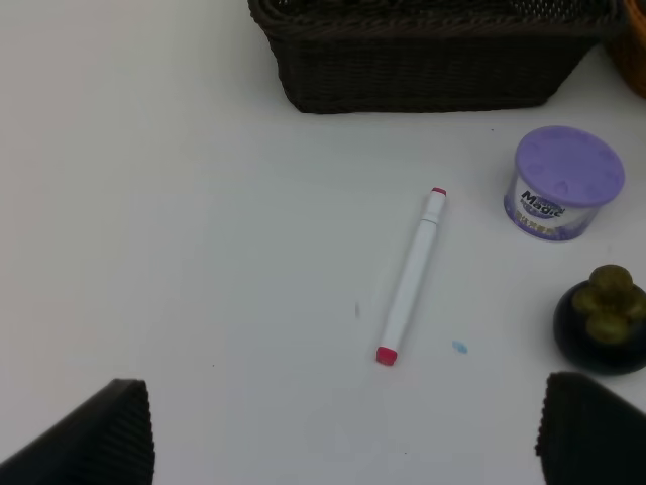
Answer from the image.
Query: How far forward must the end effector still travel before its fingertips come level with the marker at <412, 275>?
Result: 0.390 metres
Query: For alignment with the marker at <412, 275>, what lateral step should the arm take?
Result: right 0.074 metres
